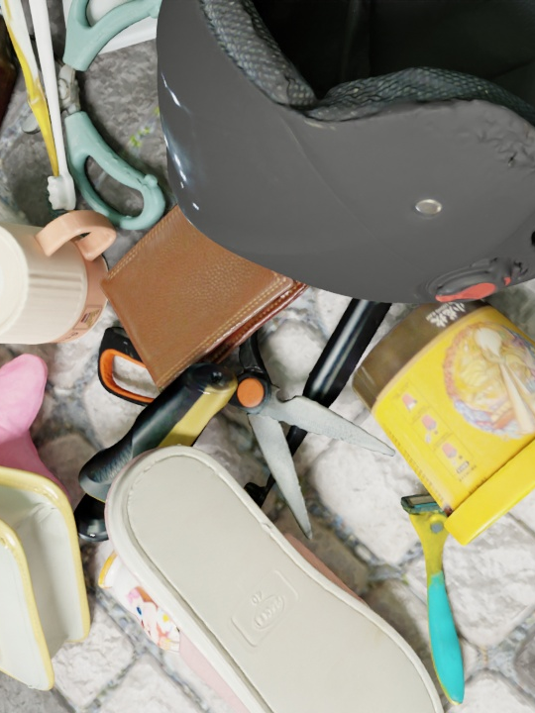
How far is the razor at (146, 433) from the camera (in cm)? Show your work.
Edge pixels: (226, 366), (77, 531)
Real size parallel to the image plane ~ 14.4 cm
Apparent size = sqrt((226 - 77)**2 + (531 - 366)**2) = 222 px
Focal length ~ 910 px
Depth = focal length * real size / apparent size = 910 * 14.4 / 222 = 59.0 cm
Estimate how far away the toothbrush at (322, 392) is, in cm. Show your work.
Edge pixels: (372, 300), (257, 502)
Real size parallel to the image plane ~ 15.3 cm
Apparent size = sqrt((372 - 257)**2 + (502 - 300)**2) = 232 px
Depth = focal length * real size / apparent size = 910 * 15.3 / 232 = 60.0 cm
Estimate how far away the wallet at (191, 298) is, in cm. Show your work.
Edge pixels: (157, 389), (293, 279)
Real size parallel to the image plane ~ 11.4 cm
Apparent size = sqrt((293 - 157)**2 + (389 - 279)**2) = 175 px
Depth = focal length * real size / apparent size = 910 * 11.4 / 175 = 59.3 cm
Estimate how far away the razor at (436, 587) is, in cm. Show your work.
Edge pixels: (420, 494), (461, 702)
Real size parallel to the image plane ~ 13.4 cm
Apparent size = sqrt((461 - 420)**2 + (702 - 494)**2) = 212 px
Depth = focal length * real size / apparent size = 910 * 13.4 / 212 = 57.5 cm
